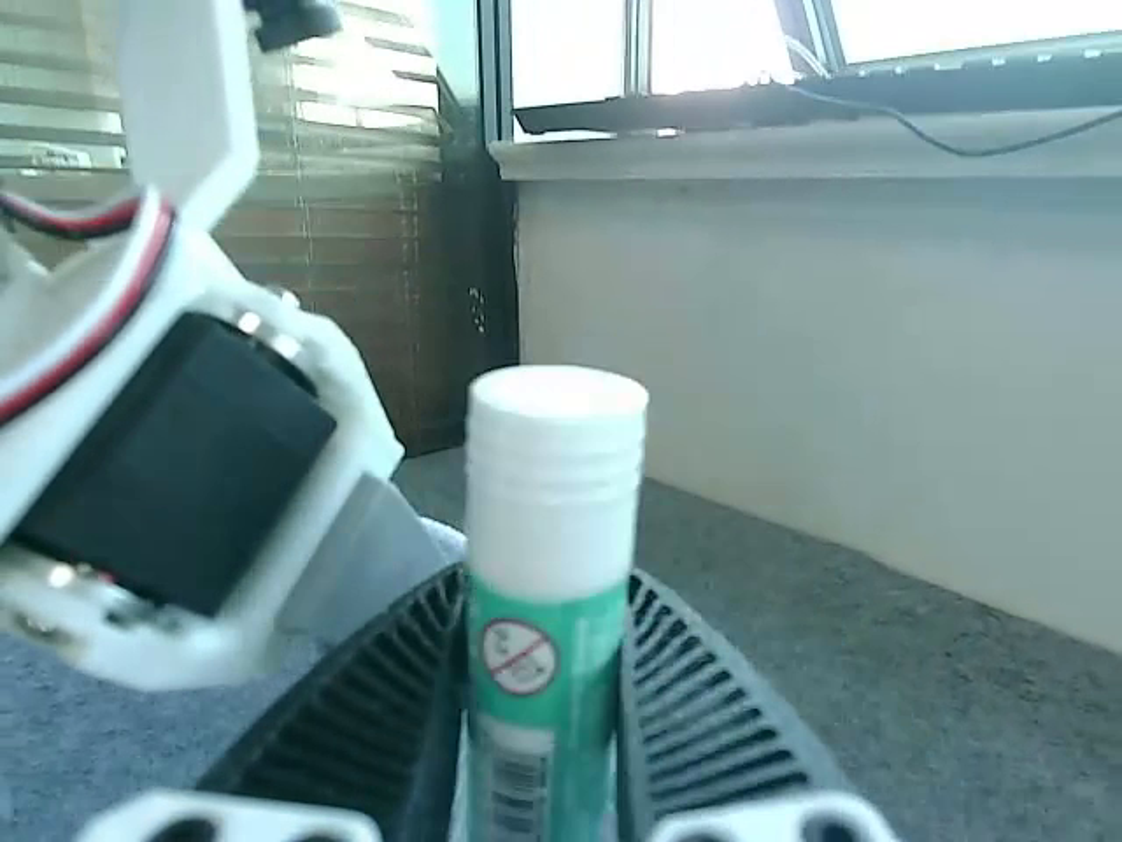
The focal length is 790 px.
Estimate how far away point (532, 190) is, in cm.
73.1
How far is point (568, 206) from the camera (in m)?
0.693
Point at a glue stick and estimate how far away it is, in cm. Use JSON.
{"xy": [554, 430], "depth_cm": 9.2}
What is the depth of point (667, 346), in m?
0.640
